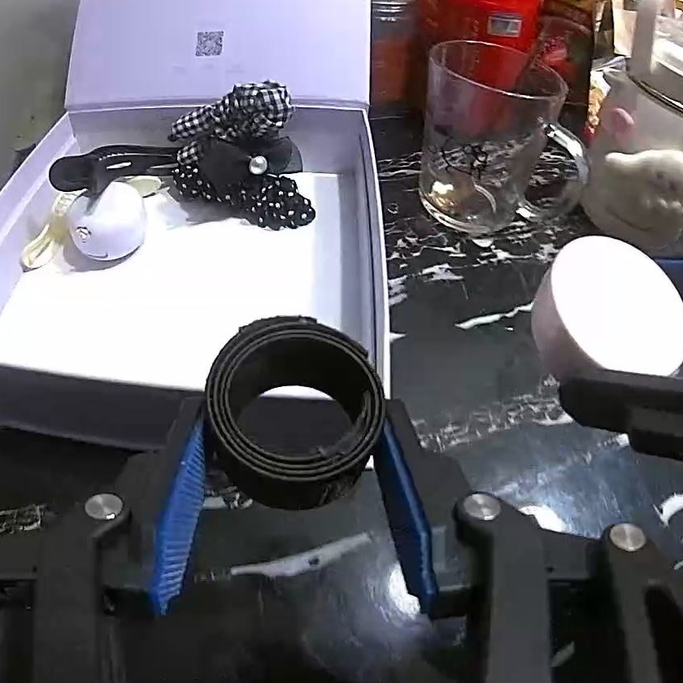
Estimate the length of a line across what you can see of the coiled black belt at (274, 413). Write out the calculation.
Physical size ≈ 4.0 cm
Opposite edges: (204, 413), (385, 413)
Apparent size = 385 − 204 = 181 px
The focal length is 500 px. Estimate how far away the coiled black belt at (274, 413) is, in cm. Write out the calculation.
Distance = focal length × physical size / apparent size = 500 × 4.0 / 181 = 11.0 cm
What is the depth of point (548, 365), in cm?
12.5
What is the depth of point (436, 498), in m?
0.081
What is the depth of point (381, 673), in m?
0.148
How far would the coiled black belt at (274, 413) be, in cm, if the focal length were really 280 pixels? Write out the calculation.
Distance = focal length × physical size / apparent size = 280 × 4.0 / 181 = 6.2 cm
